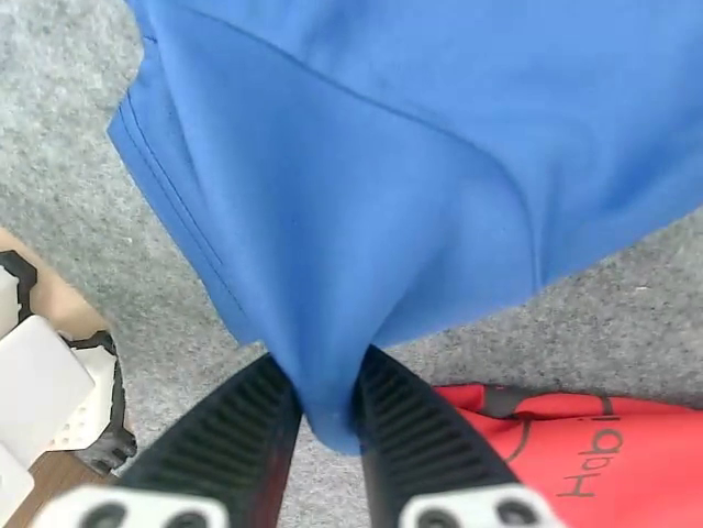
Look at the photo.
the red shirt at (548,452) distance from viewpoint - 205 mm
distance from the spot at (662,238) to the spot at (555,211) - 50 mm
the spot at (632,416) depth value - 203 mm
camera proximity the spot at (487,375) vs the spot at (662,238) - the spot at (662,238)
